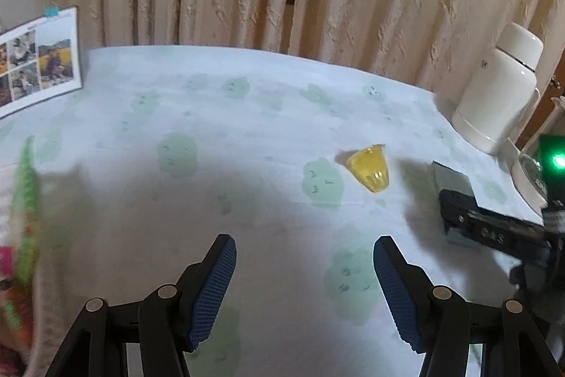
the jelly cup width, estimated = 39 mm.
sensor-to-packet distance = 314 mm.
